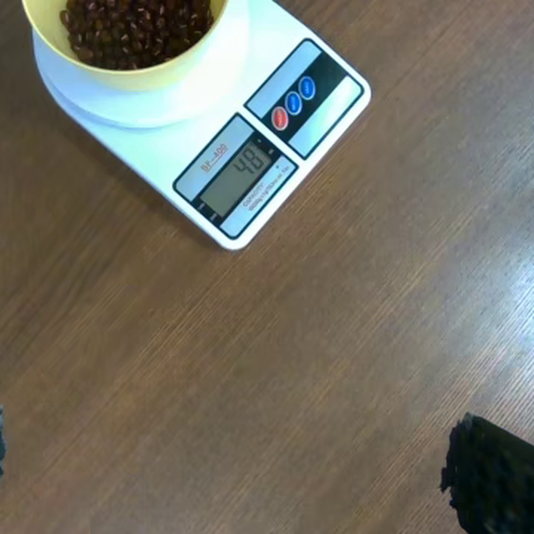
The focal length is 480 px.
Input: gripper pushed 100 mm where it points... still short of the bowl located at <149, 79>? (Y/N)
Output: Y
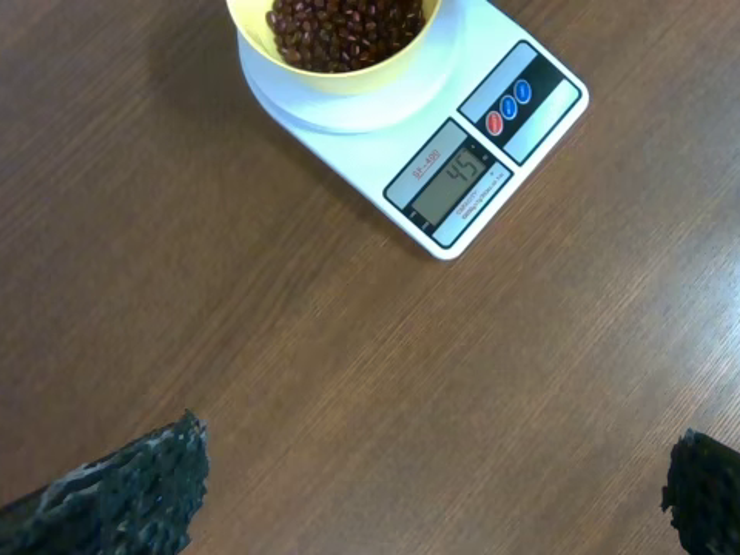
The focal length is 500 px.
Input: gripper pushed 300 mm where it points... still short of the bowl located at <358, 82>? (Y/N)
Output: N
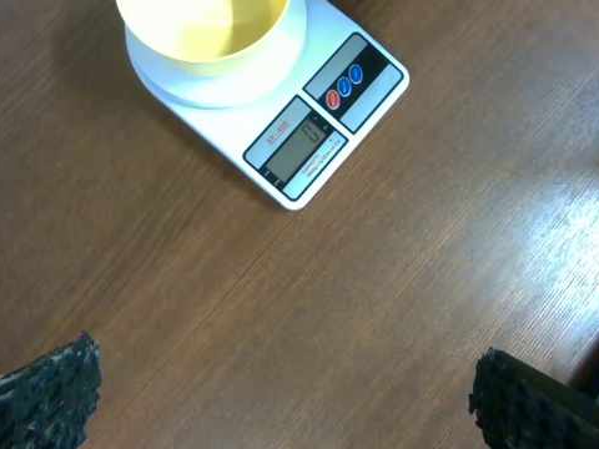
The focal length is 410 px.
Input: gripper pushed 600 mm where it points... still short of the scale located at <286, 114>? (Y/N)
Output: N
